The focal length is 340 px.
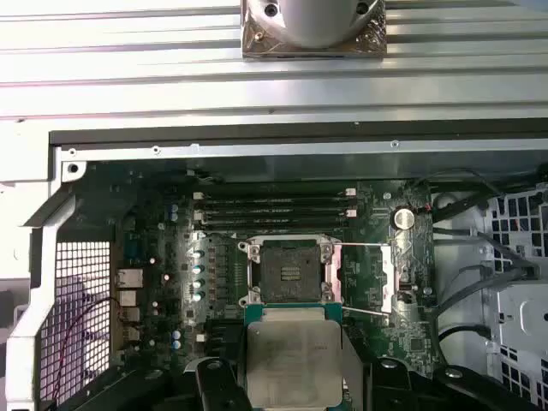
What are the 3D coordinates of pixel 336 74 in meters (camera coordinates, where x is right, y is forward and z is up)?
(0.071, 0.375, 0.150)

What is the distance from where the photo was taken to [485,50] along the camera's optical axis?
0.37 m

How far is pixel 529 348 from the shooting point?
0.25 meters

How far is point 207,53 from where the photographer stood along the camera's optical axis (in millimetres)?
382

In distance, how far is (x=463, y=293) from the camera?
0.28m

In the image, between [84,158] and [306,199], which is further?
[306,199]

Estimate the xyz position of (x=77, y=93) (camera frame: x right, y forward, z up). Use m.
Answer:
(-0.217, 0.376, 0.129)

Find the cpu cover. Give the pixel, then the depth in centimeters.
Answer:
[373,275], 33.5 centimeters

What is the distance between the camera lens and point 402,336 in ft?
1.08

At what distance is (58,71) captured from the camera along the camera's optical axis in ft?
1.24

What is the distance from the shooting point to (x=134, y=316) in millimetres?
320

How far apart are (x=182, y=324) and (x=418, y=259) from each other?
241mm

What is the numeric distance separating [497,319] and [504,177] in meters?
0.15

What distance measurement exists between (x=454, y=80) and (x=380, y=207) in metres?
0.17

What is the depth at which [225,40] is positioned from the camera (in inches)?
15.10

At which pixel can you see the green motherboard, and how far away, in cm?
(153,257), 33.9 cm

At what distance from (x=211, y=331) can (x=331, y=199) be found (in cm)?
17.4

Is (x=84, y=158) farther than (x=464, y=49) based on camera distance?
No

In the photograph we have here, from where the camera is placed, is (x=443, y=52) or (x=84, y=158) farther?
(x=443, y=52)
